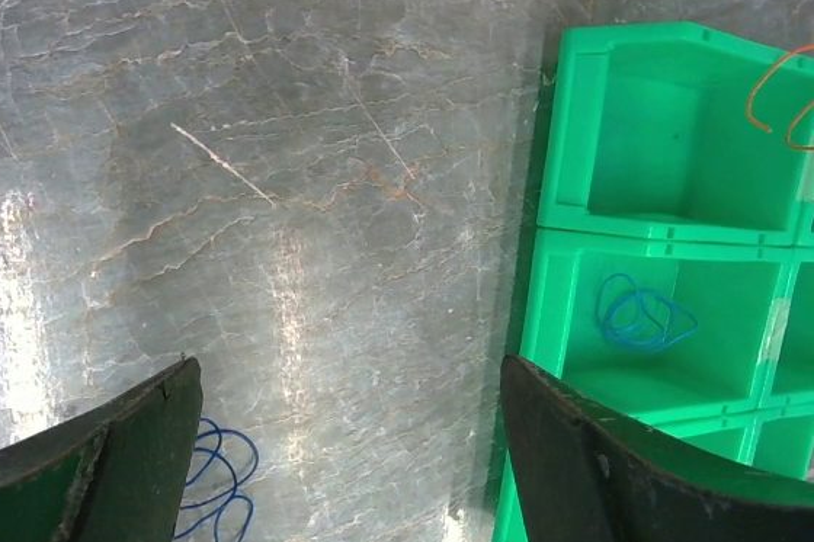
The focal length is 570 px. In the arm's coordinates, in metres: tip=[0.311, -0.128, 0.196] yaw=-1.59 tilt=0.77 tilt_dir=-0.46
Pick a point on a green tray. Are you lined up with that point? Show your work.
Green tray: at (657, 151)
Going straight down, the gripper lands at: (223, 277)
Offset right in the image ≈ 0.324 m
Offset up in the image ≈ 0.076 m
Image right, in the arm's axes = (cos(yaw), sin(yaw)) = (cos(-1.59), sin(-1.59)) = (-0.019, -1.000)
Image up, in the arm's axes = (-sin(yaw), cos(yaw)) = (1.000, -0.019)
Move = offset right × image right + offset up × image up = 0.324 × (-0.019, -1.000) + 0.076 × (1.000, -0.019) = (0.070, -0.325) m
New position = tip + move = (0.311, -0.128) + (0.070, -0.325) = (0.381, -0.453) m
Length of the move = √(0.070² + (-0.325)²) = 0.332 m
Lined up (within 0.02 m)? 0.332 ≥ 0.02, so no
